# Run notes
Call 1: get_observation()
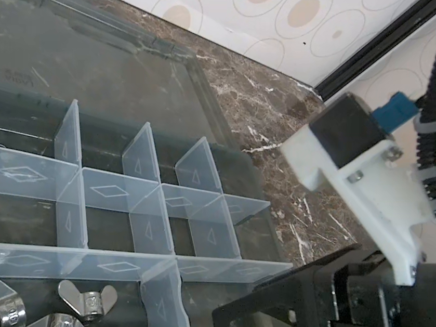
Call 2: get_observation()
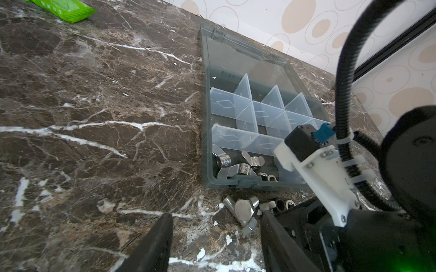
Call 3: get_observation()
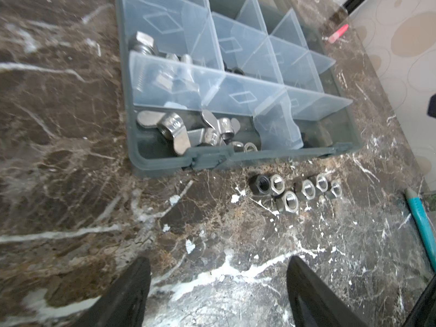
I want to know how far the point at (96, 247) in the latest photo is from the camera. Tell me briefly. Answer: Close to 12.8 centimeters.
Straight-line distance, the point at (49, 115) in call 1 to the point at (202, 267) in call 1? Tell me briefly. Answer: 18.0 centimeters or so.
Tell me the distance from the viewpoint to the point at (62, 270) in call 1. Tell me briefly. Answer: The depth is 23.0 centimeters.
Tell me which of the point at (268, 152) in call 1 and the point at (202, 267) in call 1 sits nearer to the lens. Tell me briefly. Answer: It's the point at (202, 267) in call 1.
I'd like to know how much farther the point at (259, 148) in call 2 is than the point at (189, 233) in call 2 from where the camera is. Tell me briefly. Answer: Around 7.4 centimeters deeper.
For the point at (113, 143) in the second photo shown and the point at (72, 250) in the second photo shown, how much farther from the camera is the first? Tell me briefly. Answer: Just about 5.6 centimeters.
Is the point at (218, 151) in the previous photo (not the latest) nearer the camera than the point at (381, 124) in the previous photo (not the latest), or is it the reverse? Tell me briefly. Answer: The point at (218, 151) in the previous photo (not the latest), by the look of it.
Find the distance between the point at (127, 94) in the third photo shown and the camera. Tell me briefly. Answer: The point at (127, 94) in the third photo shown sits about 11.9 centimeters away.
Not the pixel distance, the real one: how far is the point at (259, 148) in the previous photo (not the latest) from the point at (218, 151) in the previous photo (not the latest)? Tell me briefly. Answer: About 7.5 centimeters.
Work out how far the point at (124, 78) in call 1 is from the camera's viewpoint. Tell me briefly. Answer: Depth: 43.0 centimeters.
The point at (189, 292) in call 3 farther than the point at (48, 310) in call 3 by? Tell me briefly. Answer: 3.8 centimeters.
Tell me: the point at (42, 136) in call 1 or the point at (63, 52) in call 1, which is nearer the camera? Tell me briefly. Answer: It looks like the point at (42, 136) in call 1 is nearer.
